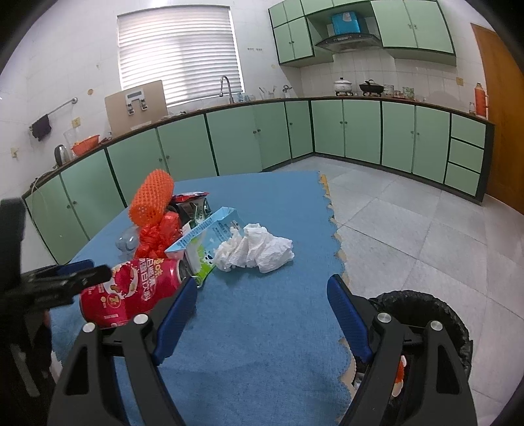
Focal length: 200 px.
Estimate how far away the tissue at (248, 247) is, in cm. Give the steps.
Real span ≈ 8.4 cm
Opposite edges: (218, 246), (291, 249)
Span in the image = √((291 − 218)² + (249 − 246)²) = 73 px
Distance from the camera = focal length × real span ÷ span in the image = 200 × 8.4 ÷ 73 = 23.0 cm
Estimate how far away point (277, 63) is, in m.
2.153
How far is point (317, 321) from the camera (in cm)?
16.3
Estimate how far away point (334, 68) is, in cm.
200.0
